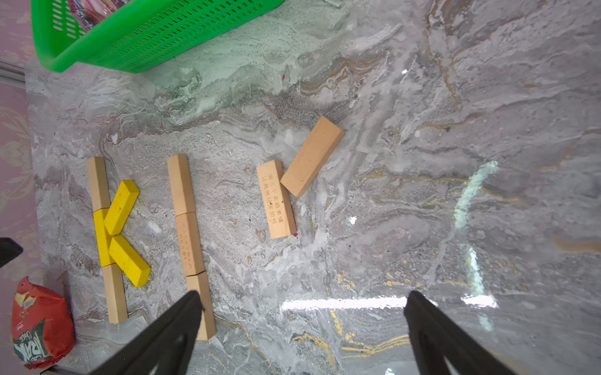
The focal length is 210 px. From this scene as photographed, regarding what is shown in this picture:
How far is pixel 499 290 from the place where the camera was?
0.16 meters

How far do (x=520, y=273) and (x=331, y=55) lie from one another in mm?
227

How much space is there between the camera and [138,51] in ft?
0.86

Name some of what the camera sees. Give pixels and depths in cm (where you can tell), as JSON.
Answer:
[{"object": "plain bar", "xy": [312, 157], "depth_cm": 20.2}, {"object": "red snack bag", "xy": [39, 324]}, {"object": "engraved bar", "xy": [276, 199], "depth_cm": 21.9}]

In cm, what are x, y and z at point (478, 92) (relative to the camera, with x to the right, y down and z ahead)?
(13.6, -6.5, 16.1)

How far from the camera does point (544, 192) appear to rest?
146 mm

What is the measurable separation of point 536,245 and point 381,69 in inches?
6.72

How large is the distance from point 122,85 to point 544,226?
0.56m

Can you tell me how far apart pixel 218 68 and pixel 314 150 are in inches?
6.88

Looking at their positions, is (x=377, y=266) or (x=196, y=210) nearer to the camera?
(x=377, y=266)

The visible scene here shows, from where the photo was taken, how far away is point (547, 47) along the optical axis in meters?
0.14

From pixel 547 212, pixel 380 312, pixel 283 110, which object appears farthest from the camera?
pixel 283 110

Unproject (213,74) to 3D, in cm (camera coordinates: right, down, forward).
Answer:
(-11.3, -13.3, 27.5)

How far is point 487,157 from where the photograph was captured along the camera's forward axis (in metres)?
0.16

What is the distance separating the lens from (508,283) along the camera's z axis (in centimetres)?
15.4

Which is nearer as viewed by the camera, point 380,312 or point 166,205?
point 380,312

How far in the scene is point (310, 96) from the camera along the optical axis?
21.9 cm

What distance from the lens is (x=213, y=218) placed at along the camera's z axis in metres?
0.28
